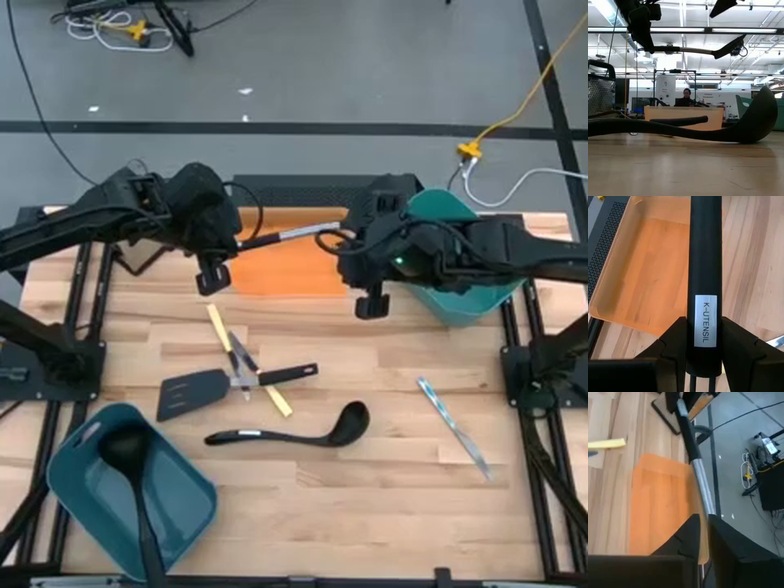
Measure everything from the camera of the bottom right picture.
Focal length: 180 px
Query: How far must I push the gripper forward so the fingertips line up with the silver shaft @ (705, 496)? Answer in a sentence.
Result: The forward distance from the fingertips along the tool axis to the silver shaft @ (705, 496) is 10.1 cm.
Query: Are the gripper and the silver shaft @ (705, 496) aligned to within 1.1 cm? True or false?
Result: false
